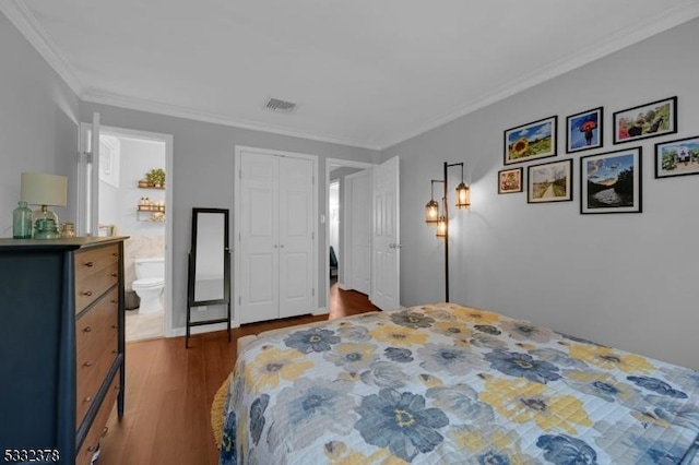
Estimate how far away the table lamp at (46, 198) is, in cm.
161.4
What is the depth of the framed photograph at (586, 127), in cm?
223.8
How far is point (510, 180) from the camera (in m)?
2.740
